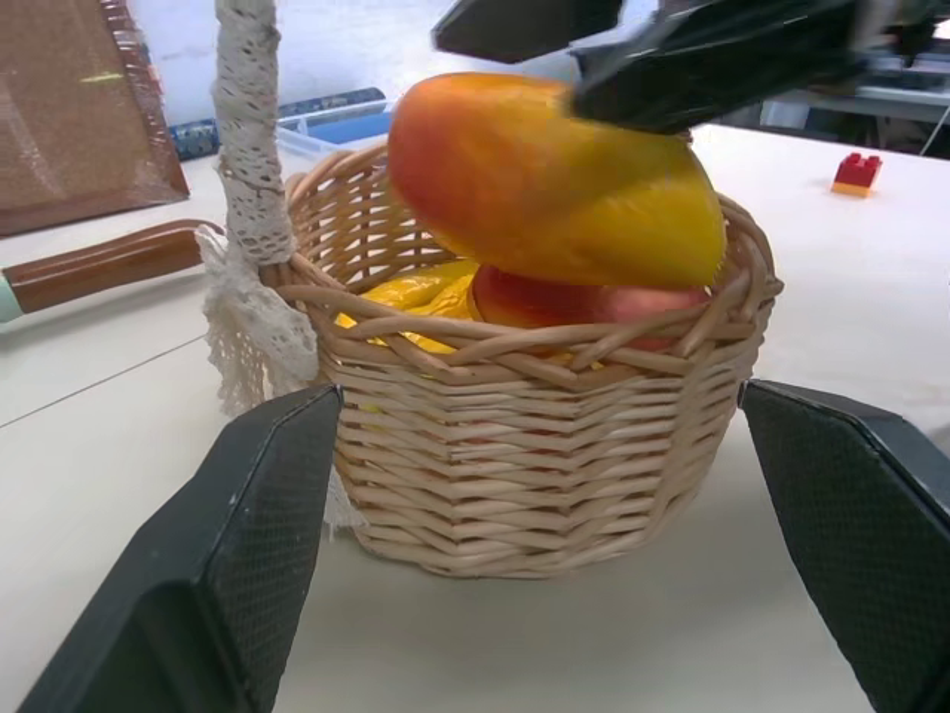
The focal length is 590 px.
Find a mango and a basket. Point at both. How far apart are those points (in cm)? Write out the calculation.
Mango: at (536, 192), depth ≈ 16.1 cm
Basket: at (529, 452), depth ≈ 16.6 cm
Gap in the image plane ≈ 7.2 cm
Depth gap = 16.6 - 16.1 = 0.5 cm
Total distance = sqrt(gap in the image plane^2 + depth gap^2) = sqrt(7.2^2 + 0.5^2) = 7.2 cm
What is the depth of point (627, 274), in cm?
17.3
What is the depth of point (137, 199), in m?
0.556
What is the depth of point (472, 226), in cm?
17.4
